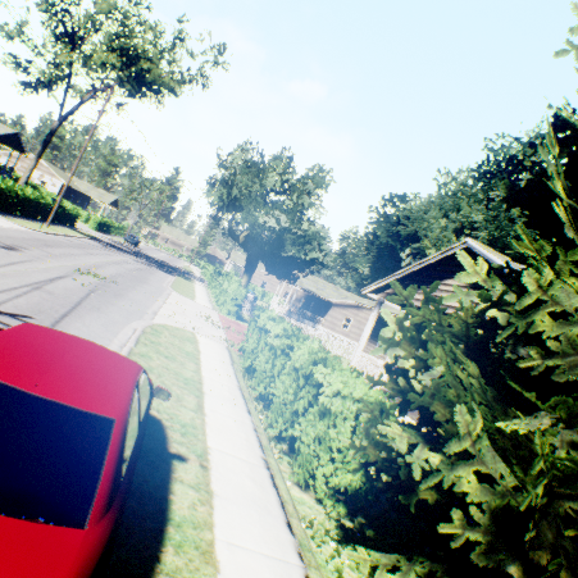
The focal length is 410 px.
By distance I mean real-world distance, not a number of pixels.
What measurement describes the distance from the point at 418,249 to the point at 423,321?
5829 centimetres

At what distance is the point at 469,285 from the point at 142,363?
9.57 metres

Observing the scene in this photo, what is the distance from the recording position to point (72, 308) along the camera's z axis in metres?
11.6

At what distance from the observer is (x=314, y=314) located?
185ft

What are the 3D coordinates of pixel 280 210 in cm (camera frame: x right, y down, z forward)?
(-74, -592, 3048)

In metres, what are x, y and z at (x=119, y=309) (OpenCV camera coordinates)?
(-6.04, 0.71, 14.24)

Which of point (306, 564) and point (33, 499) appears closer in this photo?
point (33, 499)

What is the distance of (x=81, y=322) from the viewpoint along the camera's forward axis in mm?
10717

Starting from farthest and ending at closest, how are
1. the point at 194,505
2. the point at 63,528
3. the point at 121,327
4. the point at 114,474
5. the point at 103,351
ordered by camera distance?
the point at 121,327 → the point at 194,505 → the point at 103,351 → the point at 114,474 → the point at 63,528

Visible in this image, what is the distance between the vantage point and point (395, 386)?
573 cm

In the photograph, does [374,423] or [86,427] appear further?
[374,423]

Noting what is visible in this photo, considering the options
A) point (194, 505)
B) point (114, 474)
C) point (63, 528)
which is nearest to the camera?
point (63, 528)

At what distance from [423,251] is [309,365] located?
174ft

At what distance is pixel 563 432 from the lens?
13.7 feet

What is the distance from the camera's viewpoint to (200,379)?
10348 mm

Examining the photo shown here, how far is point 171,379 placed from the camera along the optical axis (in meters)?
9.29

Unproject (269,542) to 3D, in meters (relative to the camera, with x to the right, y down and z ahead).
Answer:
(-0.26, 3.09, 5.25)

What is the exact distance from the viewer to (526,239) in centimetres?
418

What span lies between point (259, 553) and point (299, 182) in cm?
3059

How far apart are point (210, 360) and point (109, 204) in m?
73.9

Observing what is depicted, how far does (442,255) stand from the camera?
13.7 m

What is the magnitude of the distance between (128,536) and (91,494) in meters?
1.96

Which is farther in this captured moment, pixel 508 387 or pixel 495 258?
pixel 495 258
